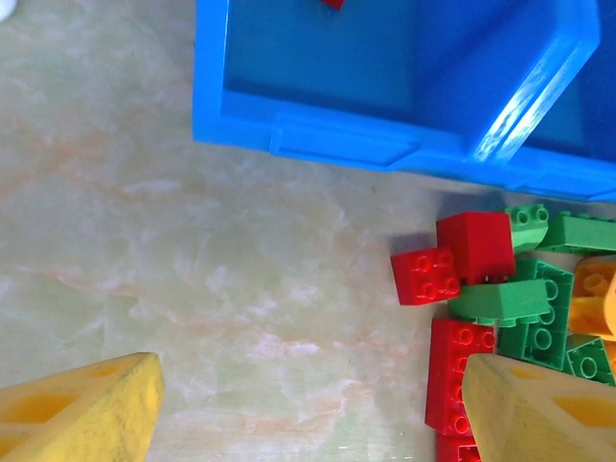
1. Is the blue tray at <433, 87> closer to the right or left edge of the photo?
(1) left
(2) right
(2)
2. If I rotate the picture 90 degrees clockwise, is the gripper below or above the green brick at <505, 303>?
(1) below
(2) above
(2)
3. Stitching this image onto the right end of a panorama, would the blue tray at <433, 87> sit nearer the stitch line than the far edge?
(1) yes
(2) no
(2)
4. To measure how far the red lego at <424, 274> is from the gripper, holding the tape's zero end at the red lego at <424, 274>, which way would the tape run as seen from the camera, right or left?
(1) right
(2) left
(2)
